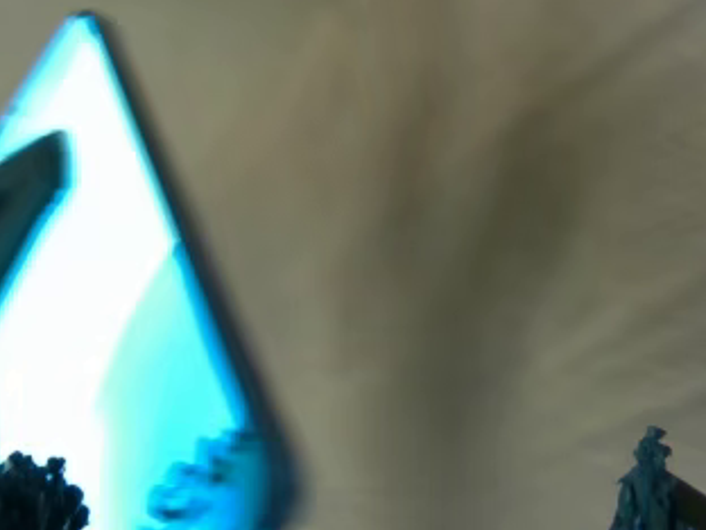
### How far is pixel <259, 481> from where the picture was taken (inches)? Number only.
4.0

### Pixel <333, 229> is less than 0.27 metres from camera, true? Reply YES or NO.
NO

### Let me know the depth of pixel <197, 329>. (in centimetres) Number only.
11.6

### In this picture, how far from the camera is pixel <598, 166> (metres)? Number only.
0.303

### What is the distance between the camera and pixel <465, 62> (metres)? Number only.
0.368

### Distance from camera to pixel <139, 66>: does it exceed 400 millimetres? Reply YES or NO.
YES

